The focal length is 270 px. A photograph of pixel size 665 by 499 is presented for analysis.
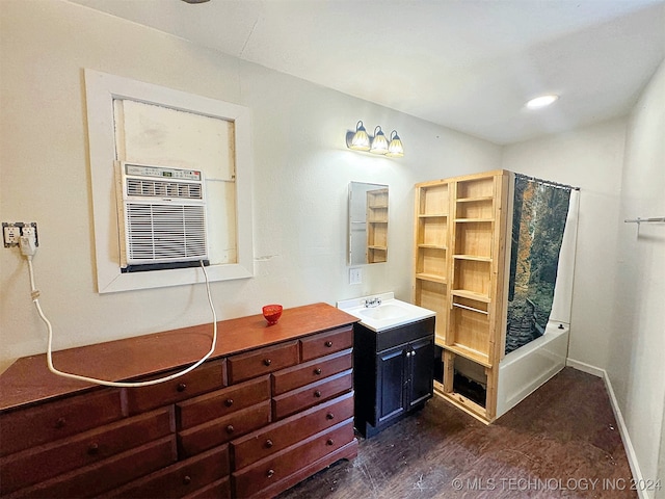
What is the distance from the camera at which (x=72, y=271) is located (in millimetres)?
1338

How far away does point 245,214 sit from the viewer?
1.75 metres

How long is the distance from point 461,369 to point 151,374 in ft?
8.57

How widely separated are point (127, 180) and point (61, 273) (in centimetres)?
55

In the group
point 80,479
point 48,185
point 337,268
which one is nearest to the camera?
point 80,479

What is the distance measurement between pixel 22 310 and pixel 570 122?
14.3 ft

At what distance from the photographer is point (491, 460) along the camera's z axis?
5.76ft

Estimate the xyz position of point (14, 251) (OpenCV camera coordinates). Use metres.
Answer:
(-1.46, 0.01, 1.23)

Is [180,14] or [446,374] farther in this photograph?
[446,374]

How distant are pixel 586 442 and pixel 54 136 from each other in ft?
12.2

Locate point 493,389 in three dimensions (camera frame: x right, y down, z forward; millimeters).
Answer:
(1254, 1091, 2090)

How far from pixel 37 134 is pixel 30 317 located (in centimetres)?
86

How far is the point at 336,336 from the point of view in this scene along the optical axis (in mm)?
1665

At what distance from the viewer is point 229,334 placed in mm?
1524

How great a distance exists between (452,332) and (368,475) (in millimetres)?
1317

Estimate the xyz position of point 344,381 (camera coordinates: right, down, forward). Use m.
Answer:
(0.08, 0.84, 1.71)

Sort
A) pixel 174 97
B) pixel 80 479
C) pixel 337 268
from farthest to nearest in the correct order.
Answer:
pixel 337 268
pixel 174 97
pixel 80 479

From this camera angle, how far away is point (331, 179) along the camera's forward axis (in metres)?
2.12

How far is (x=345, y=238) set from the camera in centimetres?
222

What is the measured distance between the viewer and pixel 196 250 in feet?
5.22

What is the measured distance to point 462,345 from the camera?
238cm

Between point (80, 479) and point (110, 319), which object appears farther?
point (110, 319)

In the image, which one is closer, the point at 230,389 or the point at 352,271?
the point at 230,389
